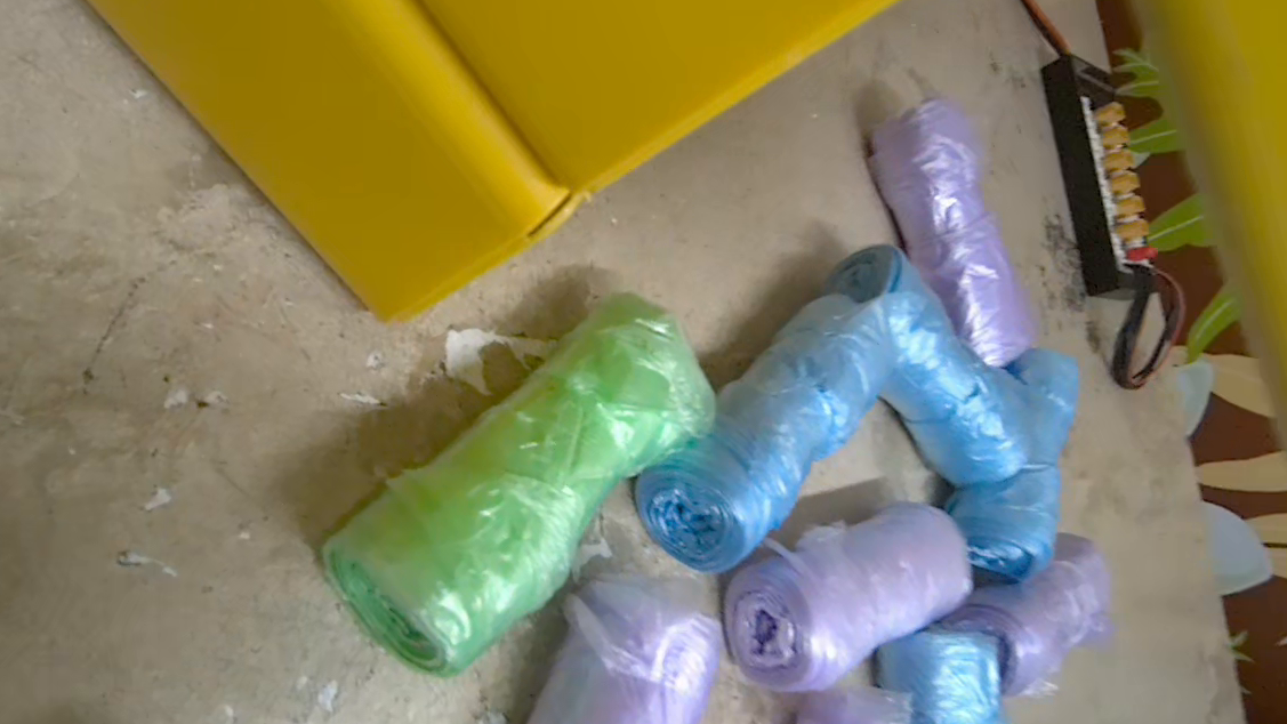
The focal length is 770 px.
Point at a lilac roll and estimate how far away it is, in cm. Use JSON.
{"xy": [823, 603], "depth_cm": 22.3}
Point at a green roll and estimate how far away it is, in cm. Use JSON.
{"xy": [458, 550], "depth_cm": 15.5}
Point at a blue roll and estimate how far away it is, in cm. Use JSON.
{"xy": [717, 493], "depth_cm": 20.6}
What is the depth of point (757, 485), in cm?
21.0
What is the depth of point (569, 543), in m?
0.176
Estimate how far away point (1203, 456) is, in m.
0.591
